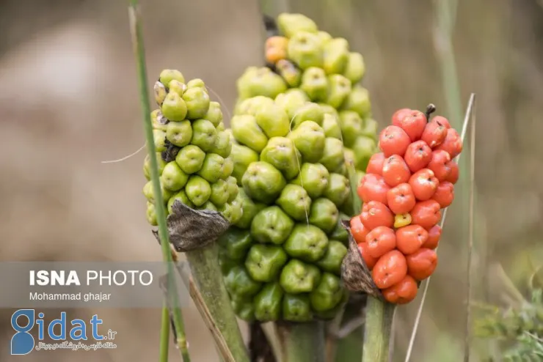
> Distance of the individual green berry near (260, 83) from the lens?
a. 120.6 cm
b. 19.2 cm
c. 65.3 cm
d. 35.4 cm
d
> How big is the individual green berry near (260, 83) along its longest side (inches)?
0.7 in
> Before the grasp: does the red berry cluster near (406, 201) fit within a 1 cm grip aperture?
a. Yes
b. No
b
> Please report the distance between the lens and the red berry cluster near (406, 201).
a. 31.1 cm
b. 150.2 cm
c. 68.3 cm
a
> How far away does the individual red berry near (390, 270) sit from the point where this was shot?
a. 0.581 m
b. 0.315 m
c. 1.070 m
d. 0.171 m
b
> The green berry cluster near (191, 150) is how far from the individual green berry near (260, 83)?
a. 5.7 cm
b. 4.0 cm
a
